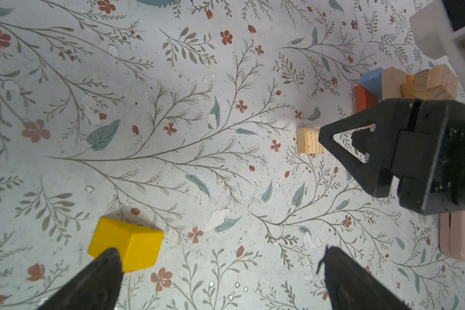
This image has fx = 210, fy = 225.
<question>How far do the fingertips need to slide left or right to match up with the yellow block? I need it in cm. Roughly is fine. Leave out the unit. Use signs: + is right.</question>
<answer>-8</answer>
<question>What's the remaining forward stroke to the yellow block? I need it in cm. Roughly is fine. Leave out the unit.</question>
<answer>6</answer>
